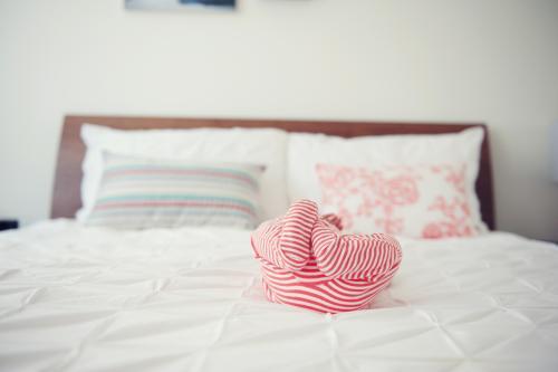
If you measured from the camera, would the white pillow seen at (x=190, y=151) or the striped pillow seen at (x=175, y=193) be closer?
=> The striped pillow
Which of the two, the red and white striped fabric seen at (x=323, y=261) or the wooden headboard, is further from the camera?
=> The wooden headboard
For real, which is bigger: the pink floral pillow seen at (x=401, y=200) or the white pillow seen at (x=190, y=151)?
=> The white pillow
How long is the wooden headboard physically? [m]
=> 1.67 m
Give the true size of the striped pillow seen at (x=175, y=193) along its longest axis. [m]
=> 0.50 m
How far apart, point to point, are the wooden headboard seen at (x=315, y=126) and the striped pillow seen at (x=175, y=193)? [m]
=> 0.68 m
